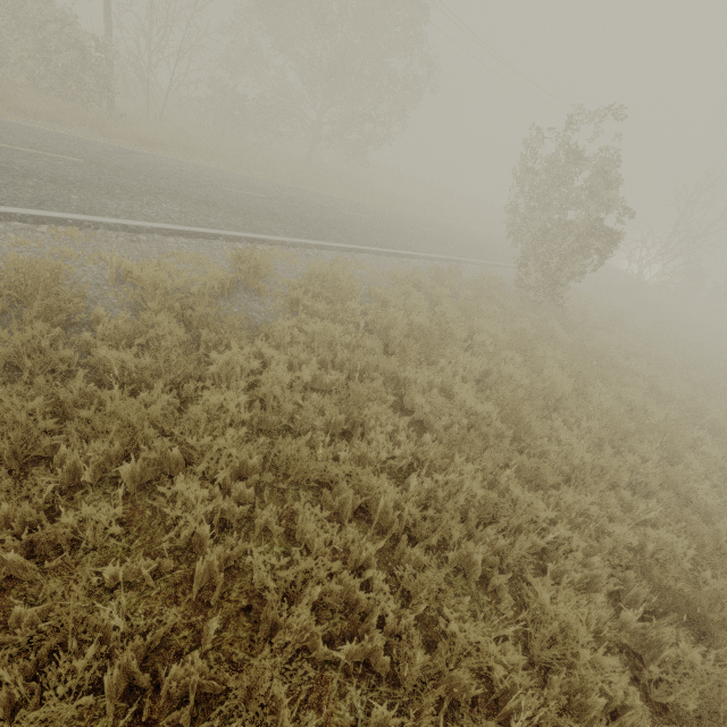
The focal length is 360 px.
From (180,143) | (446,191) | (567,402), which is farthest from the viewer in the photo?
(446,191)

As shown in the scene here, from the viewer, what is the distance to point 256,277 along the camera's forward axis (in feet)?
21.9

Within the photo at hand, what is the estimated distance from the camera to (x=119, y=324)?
13.9ft

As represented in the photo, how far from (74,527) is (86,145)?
12.0 m

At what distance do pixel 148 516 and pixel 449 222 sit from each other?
28.0 metres

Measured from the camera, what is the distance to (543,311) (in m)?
12.3

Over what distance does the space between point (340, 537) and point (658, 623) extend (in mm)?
3224

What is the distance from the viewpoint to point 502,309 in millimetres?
11211

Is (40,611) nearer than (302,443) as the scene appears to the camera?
Yes

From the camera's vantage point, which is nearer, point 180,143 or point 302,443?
point 302,443

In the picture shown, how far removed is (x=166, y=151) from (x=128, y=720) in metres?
17.4

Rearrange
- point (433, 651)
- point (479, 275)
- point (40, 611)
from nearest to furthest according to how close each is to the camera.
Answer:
point (40, 611), point (433, 651), point (479, 275)

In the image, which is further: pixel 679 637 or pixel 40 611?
pixel 679 637

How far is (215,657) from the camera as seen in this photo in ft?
8.07

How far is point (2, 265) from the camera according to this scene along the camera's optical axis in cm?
491

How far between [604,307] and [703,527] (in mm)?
13687

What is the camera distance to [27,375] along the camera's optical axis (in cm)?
350

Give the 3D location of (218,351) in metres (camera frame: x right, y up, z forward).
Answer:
(-2.02, 0.17, 5.06)

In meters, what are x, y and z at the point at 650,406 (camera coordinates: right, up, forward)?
(6.41, -0.95, 8.12)

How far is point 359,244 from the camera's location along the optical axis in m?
11.6

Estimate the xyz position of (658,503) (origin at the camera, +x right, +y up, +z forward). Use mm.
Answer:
(4169, -1984, 5141)

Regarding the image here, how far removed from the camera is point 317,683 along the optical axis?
99.5 inches

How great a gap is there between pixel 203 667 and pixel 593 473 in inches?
206
